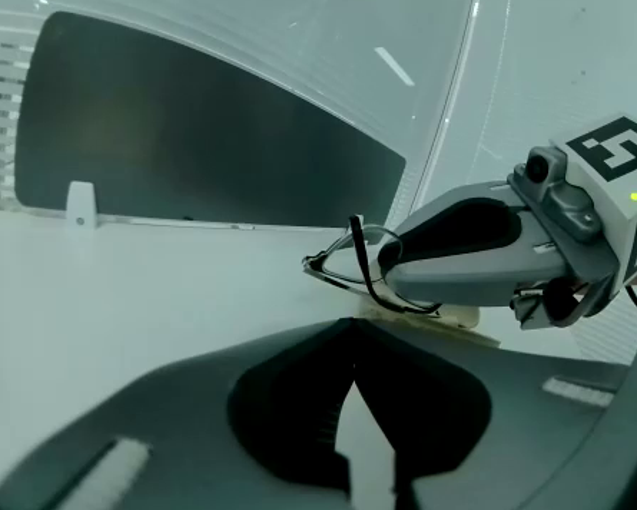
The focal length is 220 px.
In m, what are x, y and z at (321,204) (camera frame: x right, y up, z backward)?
(0.005, 0.107, -0.448)

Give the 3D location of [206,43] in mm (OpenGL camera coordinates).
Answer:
(-172, 281, -205)

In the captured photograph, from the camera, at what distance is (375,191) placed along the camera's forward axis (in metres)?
0.54

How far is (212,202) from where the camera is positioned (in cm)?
31.3

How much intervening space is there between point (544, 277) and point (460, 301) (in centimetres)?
4.9

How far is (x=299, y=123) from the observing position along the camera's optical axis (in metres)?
0.33

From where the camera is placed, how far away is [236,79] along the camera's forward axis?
0.786ft

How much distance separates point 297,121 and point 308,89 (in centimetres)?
7.8

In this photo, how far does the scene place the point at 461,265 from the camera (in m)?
0.10

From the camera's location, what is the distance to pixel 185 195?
0.28 meters

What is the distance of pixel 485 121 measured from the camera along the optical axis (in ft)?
1.70

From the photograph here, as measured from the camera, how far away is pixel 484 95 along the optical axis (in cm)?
49.4

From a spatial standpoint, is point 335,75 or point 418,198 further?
point 418,198

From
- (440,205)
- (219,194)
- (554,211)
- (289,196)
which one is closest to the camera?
(554,211)

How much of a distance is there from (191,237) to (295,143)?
225 mm

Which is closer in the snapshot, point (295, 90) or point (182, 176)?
point (182, 176)

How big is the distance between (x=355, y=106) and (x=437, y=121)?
44.0 cm

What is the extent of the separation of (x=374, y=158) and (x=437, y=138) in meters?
0.39

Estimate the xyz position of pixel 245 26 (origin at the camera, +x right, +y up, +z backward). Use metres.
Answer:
(-0.129, 0.333, -0.216)

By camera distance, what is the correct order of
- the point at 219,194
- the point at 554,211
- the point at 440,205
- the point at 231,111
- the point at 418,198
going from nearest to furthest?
the point at 554,211
the point at 440,205
the point at 231,111
the point at 219,194
the point at 418,198

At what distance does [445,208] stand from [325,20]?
0.43m

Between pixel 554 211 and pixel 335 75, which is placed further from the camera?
pixel 335 75

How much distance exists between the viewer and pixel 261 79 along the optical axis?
0.26 meters
